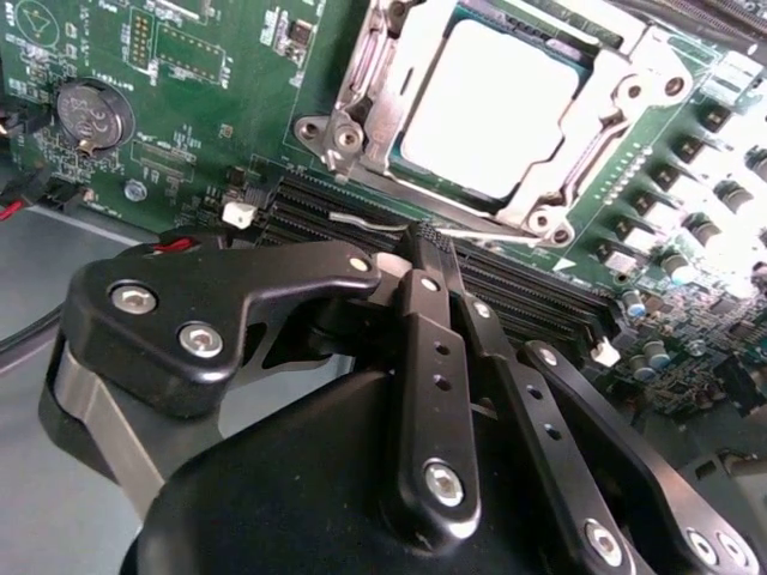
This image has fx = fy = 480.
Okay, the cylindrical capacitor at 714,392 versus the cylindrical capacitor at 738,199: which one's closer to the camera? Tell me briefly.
The cylindrical capacitor at 738,199, by the look of it.
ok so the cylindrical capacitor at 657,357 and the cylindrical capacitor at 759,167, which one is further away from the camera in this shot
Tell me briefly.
The cylindrical capacitor at 657,357, by depth.
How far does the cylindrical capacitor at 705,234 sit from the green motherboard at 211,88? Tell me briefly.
Straight line: 16.9 cm.
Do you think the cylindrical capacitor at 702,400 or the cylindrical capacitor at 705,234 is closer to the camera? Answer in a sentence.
The cylindrical capacitor at 705,234 is in front.
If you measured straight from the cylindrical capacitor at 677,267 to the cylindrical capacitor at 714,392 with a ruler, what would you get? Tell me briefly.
Straight line: 8.0 cm.
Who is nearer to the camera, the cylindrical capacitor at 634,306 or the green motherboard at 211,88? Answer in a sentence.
The green motherboard is nearer the lens.
